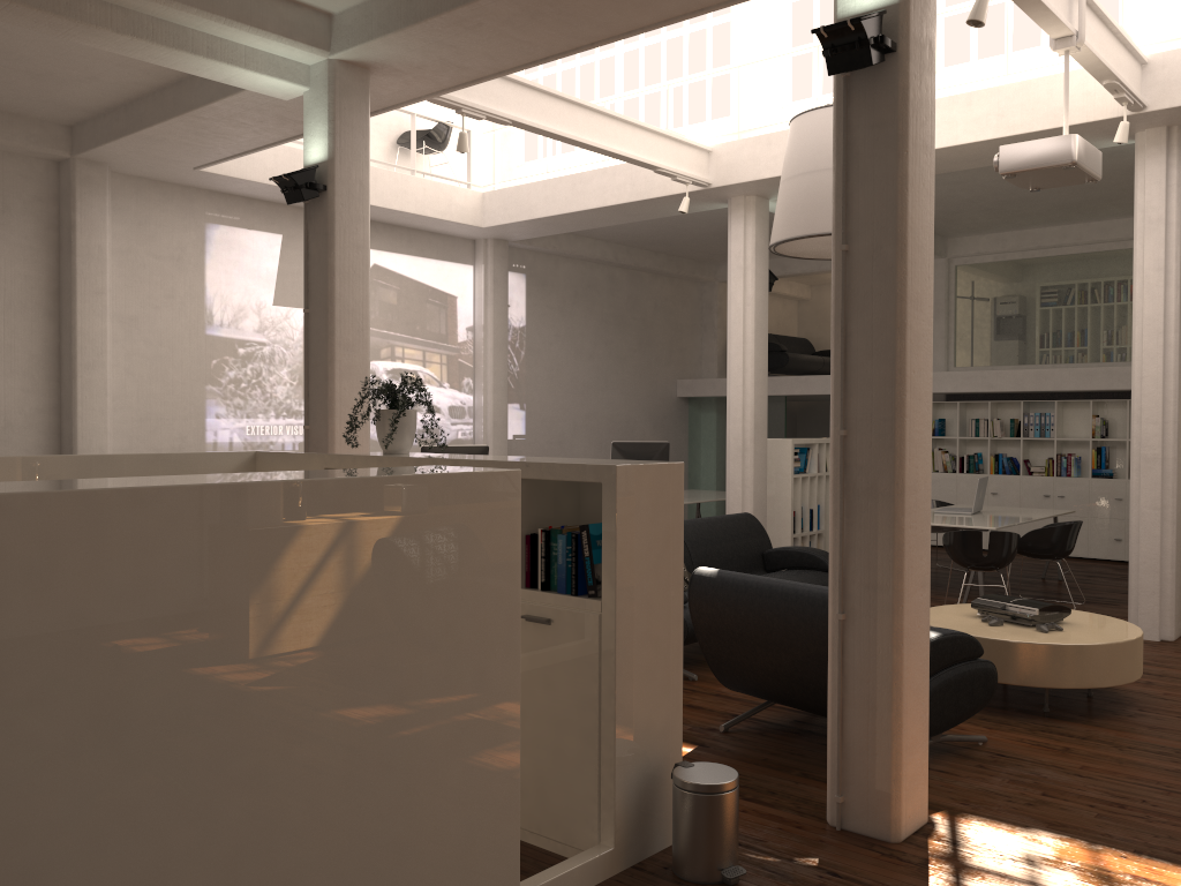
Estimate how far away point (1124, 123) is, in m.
9.05
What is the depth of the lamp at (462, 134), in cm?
951.2
